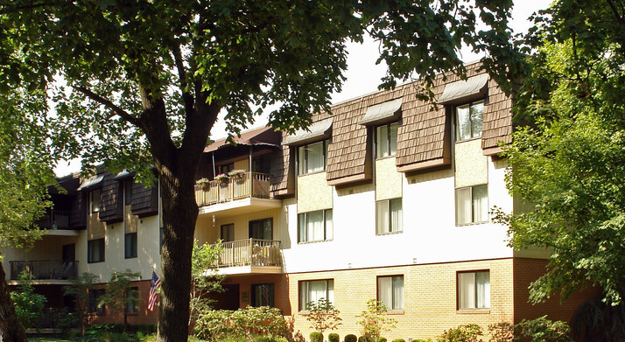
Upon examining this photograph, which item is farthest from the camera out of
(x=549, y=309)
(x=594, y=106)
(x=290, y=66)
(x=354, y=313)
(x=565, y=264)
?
(x=354, y=313)

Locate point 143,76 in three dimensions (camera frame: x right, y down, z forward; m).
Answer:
(-2.46, -1.38, 12.18)

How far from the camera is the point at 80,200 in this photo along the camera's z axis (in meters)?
49.7

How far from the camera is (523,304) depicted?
985 inches

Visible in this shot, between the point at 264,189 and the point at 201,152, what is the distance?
21.7 metres

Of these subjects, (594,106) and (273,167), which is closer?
(594,106)

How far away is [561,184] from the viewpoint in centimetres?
1970

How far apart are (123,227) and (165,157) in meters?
33.0

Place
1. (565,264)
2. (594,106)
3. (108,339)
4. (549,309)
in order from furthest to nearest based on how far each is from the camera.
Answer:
(108,339) → (549,309) → (565,264) → (594,106)

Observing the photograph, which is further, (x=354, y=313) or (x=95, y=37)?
(x=354, y=313)

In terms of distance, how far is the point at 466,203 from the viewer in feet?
87.6

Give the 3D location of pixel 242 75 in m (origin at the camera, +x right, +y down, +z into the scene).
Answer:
(-0.99, -1.37, 11.87)

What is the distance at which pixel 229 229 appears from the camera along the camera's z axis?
128 ft

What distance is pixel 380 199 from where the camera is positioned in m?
30.0

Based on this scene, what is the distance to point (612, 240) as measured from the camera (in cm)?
1834

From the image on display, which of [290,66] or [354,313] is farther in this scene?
[354,313]

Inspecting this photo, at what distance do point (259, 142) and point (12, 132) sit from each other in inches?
677

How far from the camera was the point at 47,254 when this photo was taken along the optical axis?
5273cm

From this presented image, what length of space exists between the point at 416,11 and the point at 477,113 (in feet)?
55.0

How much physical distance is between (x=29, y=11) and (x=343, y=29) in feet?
13.3

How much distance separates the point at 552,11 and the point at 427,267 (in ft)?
54.6

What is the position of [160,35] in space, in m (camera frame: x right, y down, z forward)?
(-1.96, -1.75, 10.75)

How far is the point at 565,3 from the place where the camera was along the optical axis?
11965 millimetres
